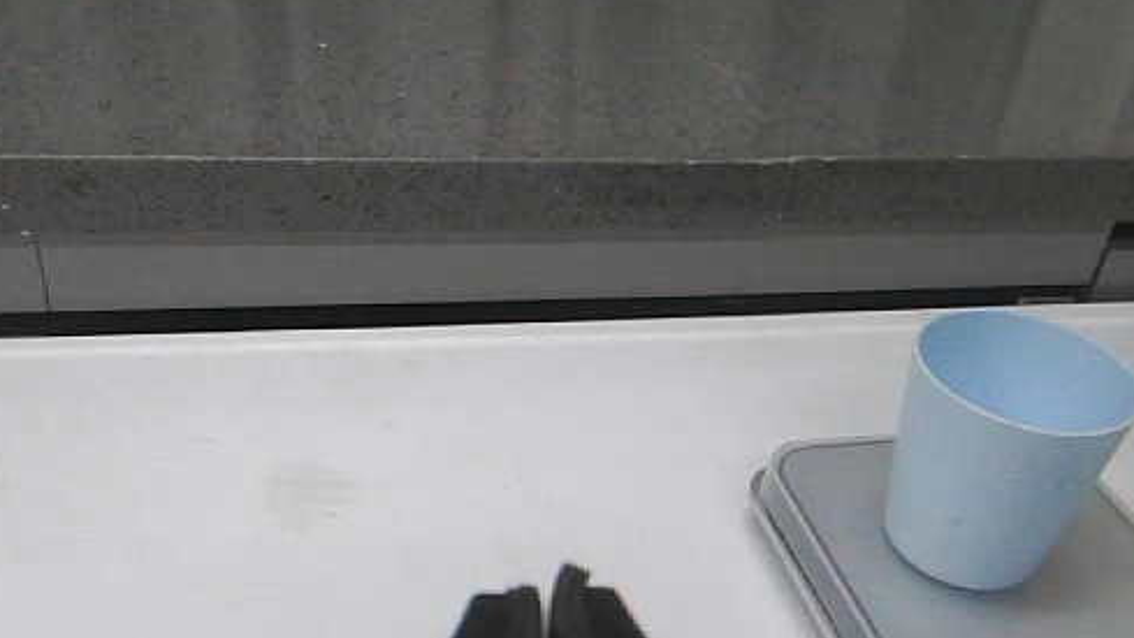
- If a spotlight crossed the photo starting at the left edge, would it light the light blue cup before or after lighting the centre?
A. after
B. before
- A. after
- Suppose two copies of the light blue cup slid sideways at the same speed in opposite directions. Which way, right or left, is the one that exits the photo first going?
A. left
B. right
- B. right
